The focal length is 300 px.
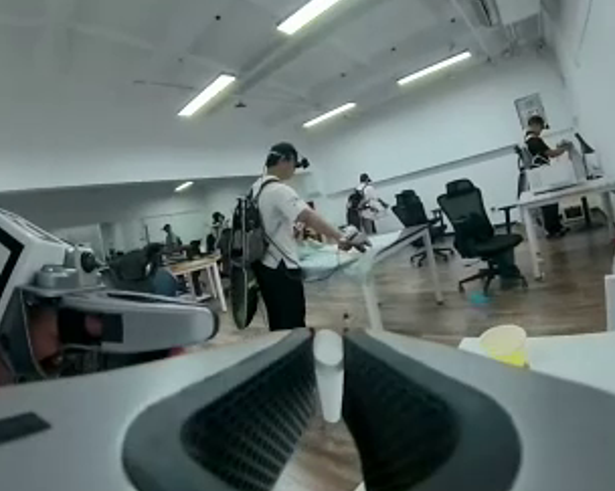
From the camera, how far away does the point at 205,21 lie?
112.60 inches

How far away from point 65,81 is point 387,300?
204.32 inches

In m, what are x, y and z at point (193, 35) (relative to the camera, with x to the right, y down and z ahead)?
(-1.475, -2.494, 3.054)

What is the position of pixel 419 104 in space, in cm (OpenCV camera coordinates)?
(210.7, -259.5, 501.1)

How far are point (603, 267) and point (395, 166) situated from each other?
404.4 cm

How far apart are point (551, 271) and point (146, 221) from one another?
6.057m

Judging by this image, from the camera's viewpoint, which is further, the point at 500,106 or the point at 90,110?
the point at 500,106

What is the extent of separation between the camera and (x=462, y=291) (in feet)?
9.351

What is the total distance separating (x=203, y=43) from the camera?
3.252 metres

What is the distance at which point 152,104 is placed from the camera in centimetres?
432.4

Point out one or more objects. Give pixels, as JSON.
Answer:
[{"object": "white straw", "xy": [326, 378]}]

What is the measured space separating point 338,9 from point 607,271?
12.711 ft

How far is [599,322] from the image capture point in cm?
144.4

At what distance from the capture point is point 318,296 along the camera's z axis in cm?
421.8

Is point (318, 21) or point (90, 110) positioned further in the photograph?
point (90, 110)

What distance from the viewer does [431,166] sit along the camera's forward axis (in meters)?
5.239

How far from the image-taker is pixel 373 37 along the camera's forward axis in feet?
11.731

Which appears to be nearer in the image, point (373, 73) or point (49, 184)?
point (49, 184)
